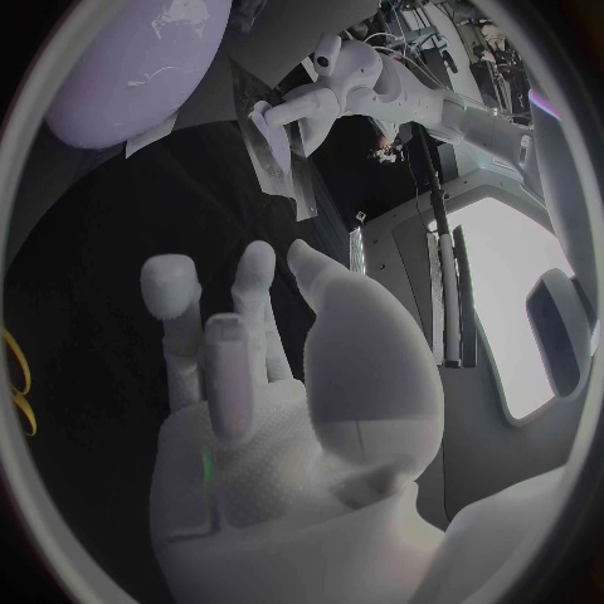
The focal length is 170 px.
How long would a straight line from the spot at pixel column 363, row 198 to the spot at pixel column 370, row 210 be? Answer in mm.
230 mm.
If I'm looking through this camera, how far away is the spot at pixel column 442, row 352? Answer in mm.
372 mm.
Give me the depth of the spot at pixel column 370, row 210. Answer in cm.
269.1 cm.
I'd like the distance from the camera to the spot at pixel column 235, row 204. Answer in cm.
85.8 cm.
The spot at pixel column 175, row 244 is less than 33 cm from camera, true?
No.
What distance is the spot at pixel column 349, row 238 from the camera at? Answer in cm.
295.8 cm.
